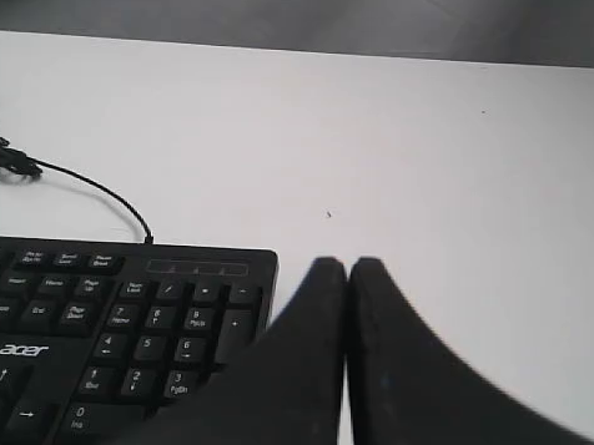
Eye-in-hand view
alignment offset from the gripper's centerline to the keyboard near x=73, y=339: left: 0.138 metres, then down: 0.125 metres
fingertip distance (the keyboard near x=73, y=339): 0.252 metres
